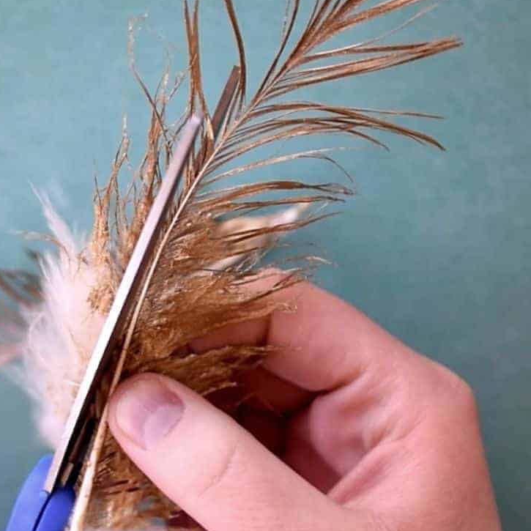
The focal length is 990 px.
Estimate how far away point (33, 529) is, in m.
0.19
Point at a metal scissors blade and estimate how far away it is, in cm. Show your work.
Location: (117, 324)
Opposite edges: (51, 491), (192, 116)
Apparent size = sqrt((192 - 51)^2 + (491 - 116)^2) = 401 px
True size ≈ 7.2 cm
Distance = focal length * true size / apparent size = 990 * 7.2 / 401 = 17.8 cm
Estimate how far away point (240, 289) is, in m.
0.20
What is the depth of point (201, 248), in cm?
18.5
